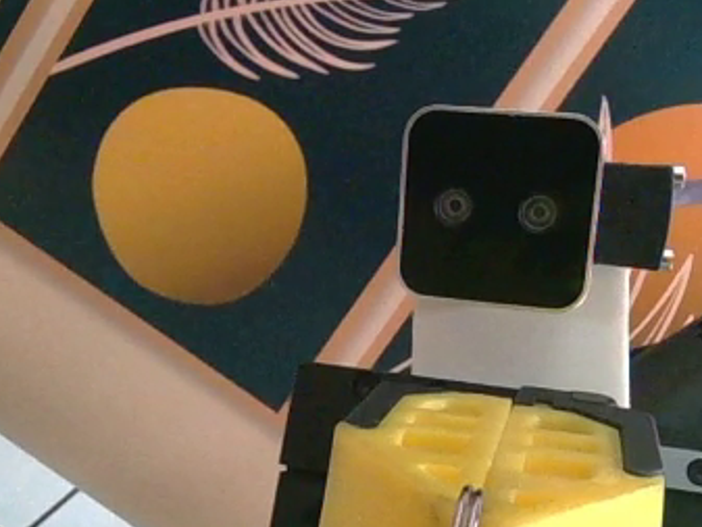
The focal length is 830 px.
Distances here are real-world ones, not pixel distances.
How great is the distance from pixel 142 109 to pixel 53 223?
12.3 centimetres

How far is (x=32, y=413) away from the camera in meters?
0.72

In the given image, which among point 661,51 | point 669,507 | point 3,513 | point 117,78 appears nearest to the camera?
point 669,507

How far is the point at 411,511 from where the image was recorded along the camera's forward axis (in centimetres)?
10.5

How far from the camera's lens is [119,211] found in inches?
27.41

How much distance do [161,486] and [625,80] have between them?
1.672 feet

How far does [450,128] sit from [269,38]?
0.52 metres

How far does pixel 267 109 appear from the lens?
0.67 meters

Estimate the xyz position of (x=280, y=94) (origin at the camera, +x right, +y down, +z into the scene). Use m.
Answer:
(-0.056, -0.134, 0.671)

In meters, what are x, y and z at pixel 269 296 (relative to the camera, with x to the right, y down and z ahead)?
(-0.067, 0.028, 0.691)

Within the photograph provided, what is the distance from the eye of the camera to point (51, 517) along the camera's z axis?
1.902ft

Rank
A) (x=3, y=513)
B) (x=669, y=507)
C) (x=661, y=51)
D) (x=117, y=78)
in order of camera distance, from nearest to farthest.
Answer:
(x=669, y=507)
(x=3, y=513)
(x=661, y=51)
(x=117, y=78)

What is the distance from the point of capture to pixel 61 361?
711mm

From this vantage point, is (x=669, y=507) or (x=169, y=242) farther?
(x=169, y=242)

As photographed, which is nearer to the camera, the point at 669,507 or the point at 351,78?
the point at 669,507

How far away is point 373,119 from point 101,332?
29.0 cm

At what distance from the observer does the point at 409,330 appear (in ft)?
2.23

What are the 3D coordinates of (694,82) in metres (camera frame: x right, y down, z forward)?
(0.266, -0.140, 0.632)

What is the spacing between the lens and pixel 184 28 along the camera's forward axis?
673 mm

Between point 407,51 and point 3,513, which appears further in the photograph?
point 407,51

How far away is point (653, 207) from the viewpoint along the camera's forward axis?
176mm

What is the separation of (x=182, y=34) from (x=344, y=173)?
0.554 feet

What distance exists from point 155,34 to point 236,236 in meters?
0.17
